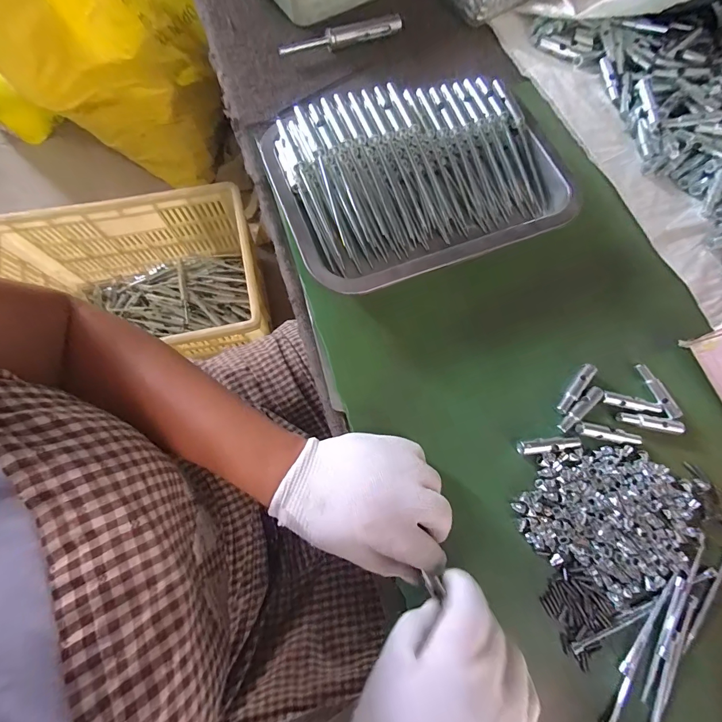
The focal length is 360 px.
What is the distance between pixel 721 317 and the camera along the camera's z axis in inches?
13.61

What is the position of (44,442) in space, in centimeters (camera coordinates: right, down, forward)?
(-14.7, 3.8, 16.8)

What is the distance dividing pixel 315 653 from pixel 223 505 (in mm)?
178

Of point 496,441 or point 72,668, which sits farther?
point 496,441

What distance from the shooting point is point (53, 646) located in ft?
0.479

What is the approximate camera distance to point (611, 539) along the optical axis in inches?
10.95

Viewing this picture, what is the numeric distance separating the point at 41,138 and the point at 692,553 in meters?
1.680

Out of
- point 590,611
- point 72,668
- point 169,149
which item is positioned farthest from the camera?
point 169,149

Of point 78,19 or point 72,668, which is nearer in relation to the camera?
point 72,668

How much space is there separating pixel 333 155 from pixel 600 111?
32.1 cm

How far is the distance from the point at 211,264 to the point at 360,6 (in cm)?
62.2

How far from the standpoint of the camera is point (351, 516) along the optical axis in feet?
0.749

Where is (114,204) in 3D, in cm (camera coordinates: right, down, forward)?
(-48.0, -30.3, 70.2)

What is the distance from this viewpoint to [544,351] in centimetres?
32.0

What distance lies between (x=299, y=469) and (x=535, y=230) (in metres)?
0.276

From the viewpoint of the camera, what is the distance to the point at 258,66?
0.391 metres

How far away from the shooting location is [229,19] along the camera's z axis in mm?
399

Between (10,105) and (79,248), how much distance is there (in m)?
0.588

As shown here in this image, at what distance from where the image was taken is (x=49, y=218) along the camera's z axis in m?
0.695

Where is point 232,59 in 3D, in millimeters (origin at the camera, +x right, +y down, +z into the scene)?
(-141, -330, 395)

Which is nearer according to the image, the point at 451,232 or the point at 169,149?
the point at 451,232

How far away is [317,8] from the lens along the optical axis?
40.5cm

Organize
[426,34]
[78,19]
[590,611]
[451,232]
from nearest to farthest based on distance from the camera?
1. [590,611]
2. [451,232]
3. [426,34]
4. [78,19]
